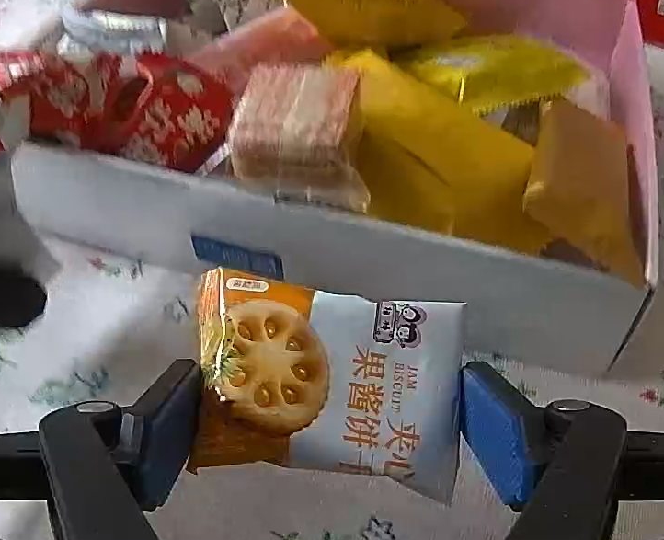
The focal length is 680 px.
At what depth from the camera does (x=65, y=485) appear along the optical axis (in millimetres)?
74

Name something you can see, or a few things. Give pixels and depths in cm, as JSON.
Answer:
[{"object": "orange-and-white jam biscuit pack", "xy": [326, 382], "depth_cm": 13.5}]

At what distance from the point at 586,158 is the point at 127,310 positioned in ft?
0.536

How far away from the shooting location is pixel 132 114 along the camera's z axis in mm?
223

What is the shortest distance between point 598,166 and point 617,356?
0.206 feet

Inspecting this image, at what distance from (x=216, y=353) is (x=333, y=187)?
7.5 cm

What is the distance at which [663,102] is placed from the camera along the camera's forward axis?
31.9 cm

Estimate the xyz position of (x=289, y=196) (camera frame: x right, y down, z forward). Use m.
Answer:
(-0.012, -0.021, 0.199)

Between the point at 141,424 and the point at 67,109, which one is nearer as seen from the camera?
the point at 141,424

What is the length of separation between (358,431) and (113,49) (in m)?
0.193

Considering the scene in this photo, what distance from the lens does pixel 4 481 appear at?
0.084 m

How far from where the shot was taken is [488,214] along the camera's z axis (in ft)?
0.702

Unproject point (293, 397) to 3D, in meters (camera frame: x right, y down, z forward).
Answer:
(-0.007, 0.025, 0.133)

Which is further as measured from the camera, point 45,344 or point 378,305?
point 45,344

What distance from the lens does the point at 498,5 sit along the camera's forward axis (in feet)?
1.059

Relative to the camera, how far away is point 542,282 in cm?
18.7

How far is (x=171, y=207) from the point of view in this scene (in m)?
0.213

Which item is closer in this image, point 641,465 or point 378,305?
point 641,465
